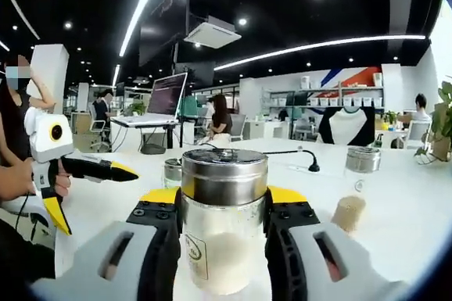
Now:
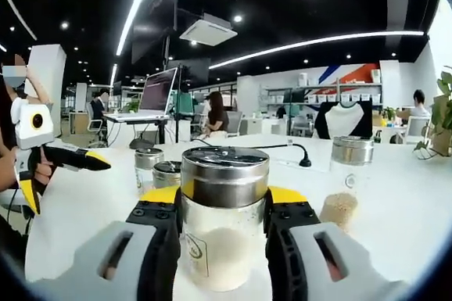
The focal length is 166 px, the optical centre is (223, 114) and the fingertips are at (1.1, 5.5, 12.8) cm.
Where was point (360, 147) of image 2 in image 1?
[370, 158]
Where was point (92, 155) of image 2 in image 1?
[117, 166]
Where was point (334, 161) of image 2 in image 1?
[347, 170]
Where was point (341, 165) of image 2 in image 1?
[352, 173]
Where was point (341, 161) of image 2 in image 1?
[353, 170]
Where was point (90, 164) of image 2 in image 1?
[115, 175]
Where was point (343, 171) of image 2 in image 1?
[354, 178]
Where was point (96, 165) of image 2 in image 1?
[122, 176]
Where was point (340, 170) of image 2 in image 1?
[351, 176]
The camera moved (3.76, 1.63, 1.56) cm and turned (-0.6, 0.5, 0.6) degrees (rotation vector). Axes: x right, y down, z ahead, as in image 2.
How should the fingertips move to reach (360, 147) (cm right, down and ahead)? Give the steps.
Same point in image 1: (370, 158)
Lens distortion: too large to triangulate
Estimated depth ≈ 12.2 cm
Right of the camera ≈ 13.8 cm
Down from the camera ≈ 3.4 cm
From the fingertips = (right, down, depth) - fingertips = (13.8, 3.4, 12.2) - (1.1, 5.5, 12.8) = (12.7, -2.1, -0.6) cm
Between the fingers? no
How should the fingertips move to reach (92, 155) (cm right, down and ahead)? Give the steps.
Same point in image 1: (117, 166)
Lens distortion: too large to triangulate
Estimated depth ≈ 19.0 cm
Right of the camera ≈ -20.2 cm
Down from the camera ≈ 6.3 cm
From the fingertips = (right, down, depth) - fingertips = (-20.2, 6.3, 19.0) - (1.1, 5.5, 12.8) = (-21.3, 0.8, 6.2) cm
Between the fingers? no
